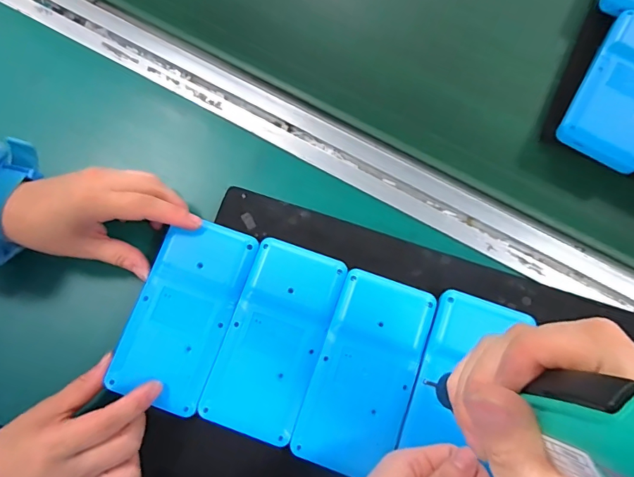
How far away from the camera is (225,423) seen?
313 millimetres

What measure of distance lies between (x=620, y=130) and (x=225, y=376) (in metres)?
0.367

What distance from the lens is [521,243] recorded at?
1.220 feet

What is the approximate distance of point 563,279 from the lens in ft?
1.174

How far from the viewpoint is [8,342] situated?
37.6 centimetres

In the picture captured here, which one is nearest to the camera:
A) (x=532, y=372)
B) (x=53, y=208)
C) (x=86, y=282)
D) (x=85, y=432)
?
(x=532, y=372)

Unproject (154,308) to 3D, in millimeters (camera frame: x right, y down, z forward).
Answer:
(-120, 51, 325)

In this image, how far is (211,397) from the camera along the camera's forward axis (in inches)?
12.40

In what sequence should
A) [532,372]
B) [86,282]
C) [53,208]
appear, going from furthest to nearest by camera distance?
[86,282] → [53,208] → [532,372]

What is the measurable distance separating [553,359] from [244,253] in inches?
9.24

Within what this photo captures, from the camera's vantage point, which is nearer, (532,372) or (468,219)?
(532,372)

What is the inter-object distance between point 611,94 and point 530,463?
1.134ft

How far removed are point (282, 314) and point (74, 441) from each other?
15.2 cm

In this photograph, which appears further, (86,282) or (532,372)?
(86,282)

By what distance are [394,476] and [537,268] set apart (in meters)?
0.200

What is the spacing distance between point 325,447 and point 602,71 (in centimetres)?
37.8

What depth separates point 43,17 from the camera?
423mm

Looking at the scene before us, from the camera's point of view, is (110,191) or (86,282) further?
(86,282)

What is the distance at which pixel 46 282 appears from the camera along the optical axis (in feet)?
1.215

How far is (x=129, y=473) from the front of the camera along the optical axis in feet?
0.949

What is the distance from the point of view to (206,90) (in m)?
0.406

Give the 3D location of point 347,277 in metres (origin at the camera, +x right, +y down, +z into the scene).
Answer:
(0.023, 0.029, 0.329)

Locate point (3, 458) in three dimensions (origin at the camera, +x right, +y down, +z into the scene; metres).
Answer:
(-0.197, 0.138, 0.277)
